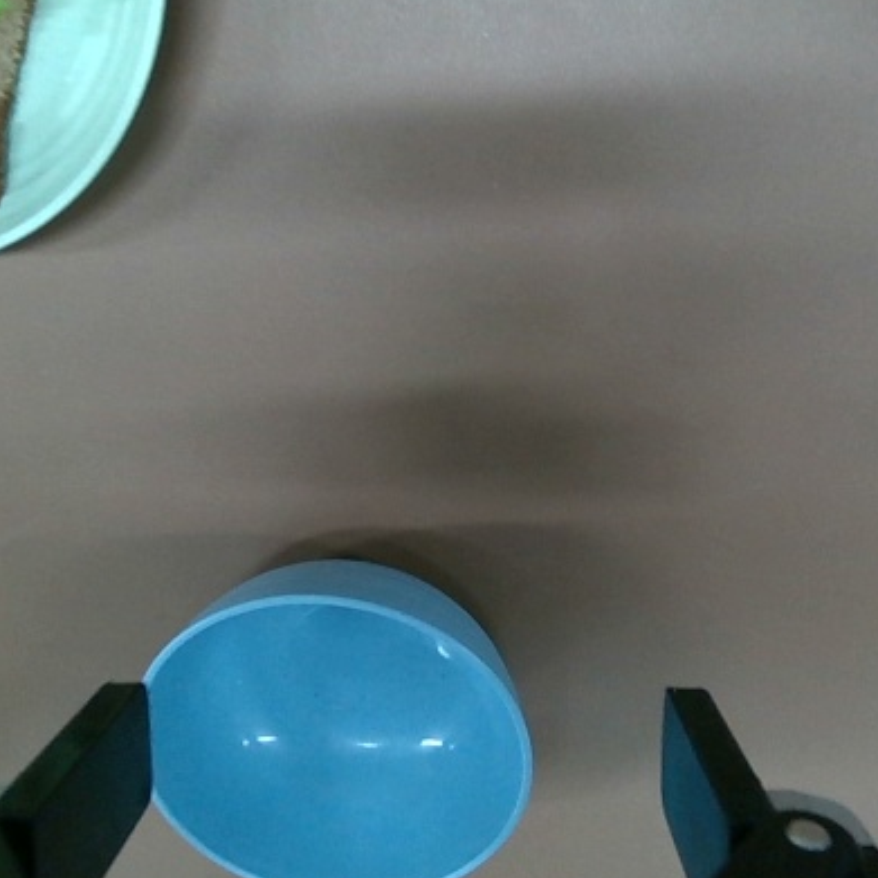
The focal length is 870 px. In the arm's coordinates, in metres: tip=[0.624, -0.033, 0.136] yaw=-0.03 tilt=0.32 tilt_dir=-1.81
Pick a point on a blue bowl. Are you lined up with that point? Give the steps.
Blue bowl: pixel (346, 751)
Spot straight below the gripper: (462, 395)
Gap right in the image ≈ -0.048 m
Gap up in the image ≈ -0.145 m
Image right, in the arm's axes = (cos(yaw), sin(yaw)) = (cos(-0.03), sin(-0.03)) = (1.000, -0.030)
Image up, in the arm's axes = (-sin(yaw), cos(yaw)) = (0.030, 1.000)
Move = gap right × image right + gap up × image up = -0.048 × (1.000, -0.030) + (-0.145) × (0.030, 1.000) = (-0.052, -0.144) m
Target = tip + move = (0.624, -0.033) + (-0.052, -0.144) = (0.572, -0.177) m
Length of the move = √((-0.052)² + (-0.144)²) = 0.153 m
Lined up (within 0.02 m)? 0.153 ≥ 0.02, so no
